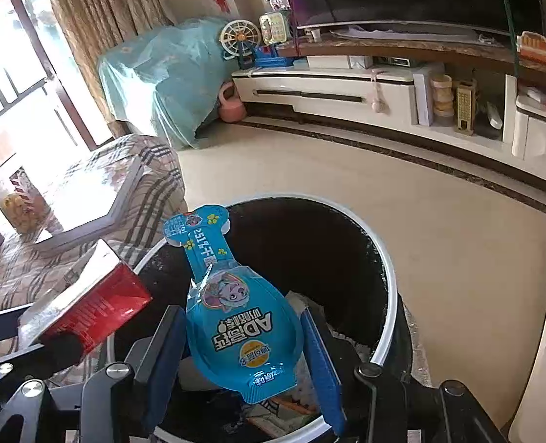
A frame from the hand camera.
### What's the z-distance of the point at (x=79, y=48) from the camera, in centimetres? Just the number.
176.0

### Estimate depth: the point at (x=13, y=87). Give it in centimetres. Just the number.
242.1

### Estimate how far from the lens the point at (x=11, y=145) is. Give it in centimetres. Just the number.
261.7

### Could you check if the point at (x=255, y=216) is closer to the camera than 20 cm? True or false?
False

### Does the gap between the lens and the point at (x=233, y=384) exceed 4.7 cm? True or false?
True

